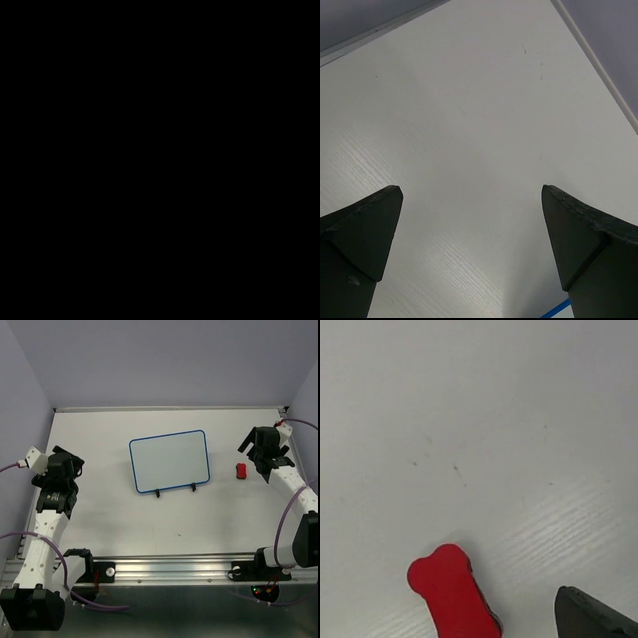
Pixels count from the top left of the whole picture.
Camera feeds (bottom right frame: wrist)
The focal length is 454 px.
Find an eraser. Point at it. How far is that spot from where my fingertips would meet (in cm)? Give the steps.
Where the fingertips would meet: pixel (425, 600), depth ≈ 14.9 cm
Eraser: pixel (455, 605), depth ≈ 28.4 cm
Forward = object depth − fingertip depth = 28.4 − 14.9 = 13.5 cm
Right of the fingertips ≈ 1.4 cm
Down from the fingertips ≈ 2.1 cm
Total distance = √(forward² + right² + down²) = √(13.5² + 1.4² + 2.1²) = 13.7 cm
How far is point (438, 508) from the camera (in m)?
0.301
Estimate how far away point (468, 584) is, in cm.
28.3
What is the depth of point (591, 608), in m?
0.125
